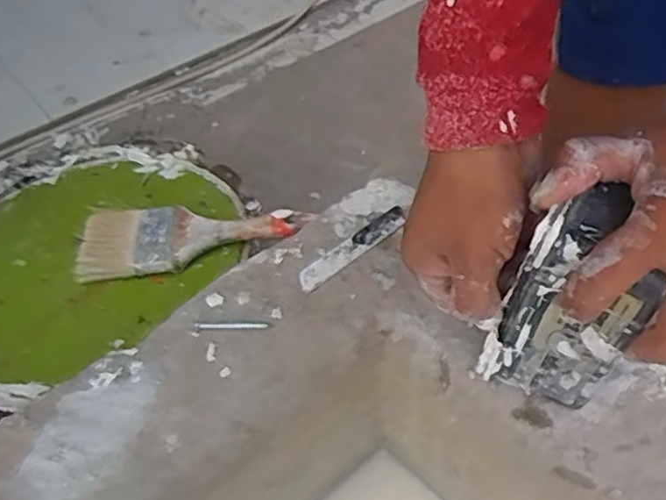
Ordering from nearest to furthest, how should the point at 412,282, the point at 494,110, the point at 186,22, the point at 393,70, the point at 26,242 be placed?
the point at 494,110
the point at 412,282
the point at 26,242
the point at 393,70
the point at 186,22

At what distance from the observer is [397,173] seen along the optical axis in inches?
37.48

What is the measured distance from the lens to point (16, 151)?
3.301ft

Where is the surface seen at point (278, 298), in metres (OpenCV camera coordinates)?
(-0.037, 0.033, 0.443)

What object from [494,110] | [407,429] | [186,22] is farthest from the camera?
[186,22]

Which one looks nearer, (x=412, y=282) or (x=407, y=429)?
(x=412, y=282)

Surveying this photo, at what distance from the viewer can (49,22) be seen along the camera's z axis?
1306 millimetres

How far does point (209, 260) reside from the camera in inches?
22.76

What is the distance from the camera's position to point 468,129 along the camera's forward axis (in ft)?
0.994

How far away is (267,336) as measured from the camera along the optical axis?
426 mm

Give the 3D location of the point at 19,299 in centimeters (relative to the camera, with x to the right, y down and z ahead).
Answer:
(-26.3, 4.2, 56.0)

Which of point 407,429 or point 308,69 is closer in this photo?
point 407,429

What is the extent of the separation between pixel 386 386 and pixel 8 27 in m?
1.164

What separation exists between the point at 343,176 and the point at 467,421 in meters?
0.565

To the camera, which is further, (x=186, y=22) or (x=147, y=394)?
(x=186, y=22)

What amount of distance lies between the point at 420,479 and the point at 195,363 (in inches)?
10.67

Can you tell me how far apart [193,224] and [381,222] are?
19.0 cm

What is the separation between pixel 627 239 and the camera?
10.63 inches

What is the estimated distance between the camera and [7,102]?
3.885ft

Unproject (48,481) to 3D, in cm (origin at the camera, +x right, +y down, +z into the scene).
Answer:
(-15.8, 12.9, 37.0)

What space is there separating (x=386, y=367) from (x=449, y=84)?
0.244 meters

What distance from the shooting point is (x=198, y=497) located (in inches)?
16.00

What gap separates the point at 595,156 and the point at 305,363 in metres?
0.220
